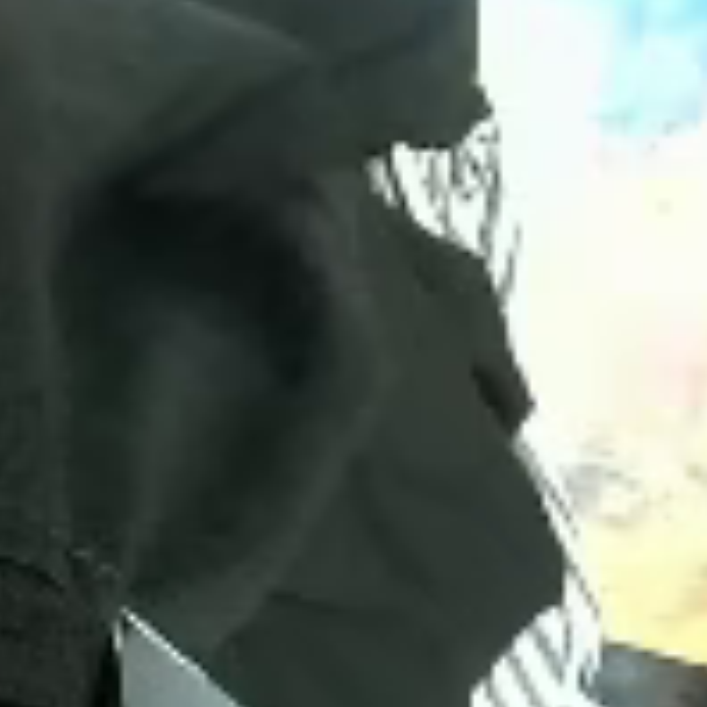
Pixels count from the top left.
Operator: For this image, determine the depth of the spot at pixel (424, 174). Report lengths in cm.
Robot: 43.8 centimetres
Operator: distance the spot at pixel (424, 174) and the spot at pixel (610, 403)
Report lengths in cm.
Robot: 8.4 centimetres
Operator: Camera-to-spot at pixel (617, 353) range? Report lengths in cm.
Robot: 46.3 centimetres
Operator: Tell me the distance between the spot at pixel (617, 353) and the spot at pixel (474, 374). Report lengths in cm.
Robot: 5.0 centimetres
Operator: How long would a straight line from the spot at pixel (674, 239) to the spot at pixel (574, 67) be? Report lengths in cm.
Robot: 5.3 centimetres
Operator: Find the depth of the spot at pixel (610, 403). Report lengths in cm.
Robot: 46.6 centimetres
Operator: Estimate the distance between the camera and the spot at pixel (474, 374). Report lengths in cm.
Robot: 43.3 centimetres
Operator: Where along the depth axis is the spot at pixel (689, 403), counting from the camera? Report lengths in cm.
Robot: 47.0 centimetres
